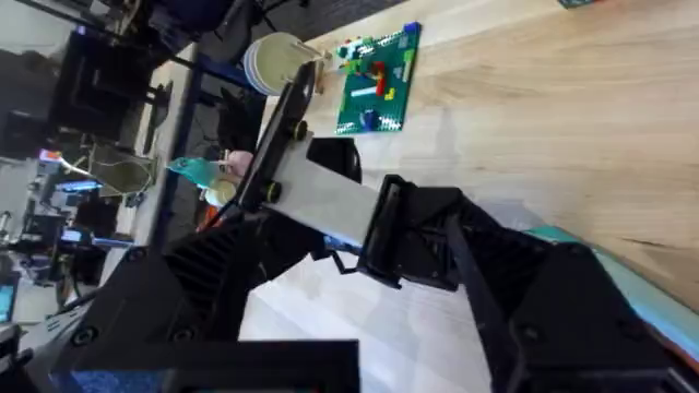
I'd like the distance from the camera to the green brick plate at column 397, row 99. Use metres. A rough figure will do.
roughly 0.59 m
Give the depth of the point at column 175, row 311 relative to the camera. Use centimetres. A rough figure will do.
roughly 12 cm
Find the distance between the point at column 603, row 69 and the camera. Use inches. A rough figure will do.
roughly 15 in
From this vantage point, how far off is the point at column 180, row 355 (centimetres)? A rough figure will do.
roughly 10 cm
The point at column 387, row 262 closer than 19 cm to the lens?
no
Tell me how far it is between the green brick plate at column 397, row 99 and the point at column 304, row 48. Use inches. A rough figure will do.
roughly 12 in
